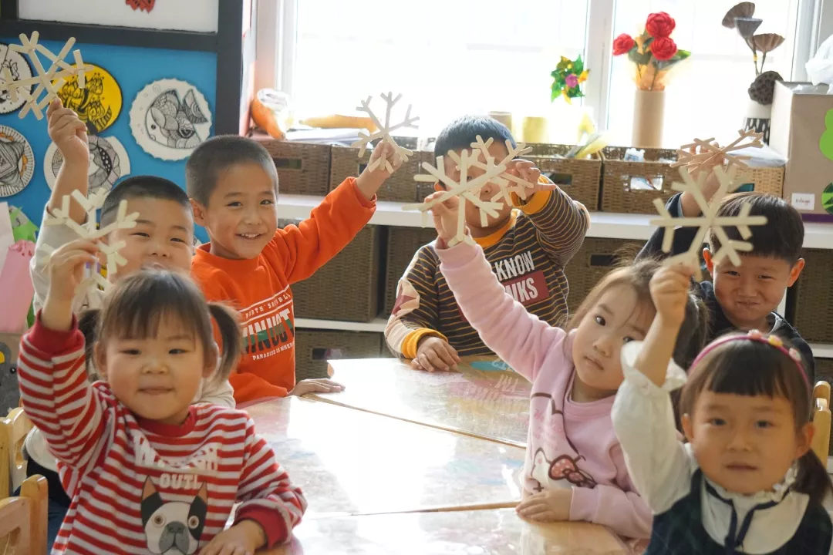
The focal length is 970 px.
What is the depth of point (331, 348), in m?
3.170
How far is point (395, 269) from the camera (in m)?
3.141
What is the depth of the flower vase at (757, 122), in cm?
335.0
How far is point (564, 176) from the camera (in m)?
3.107
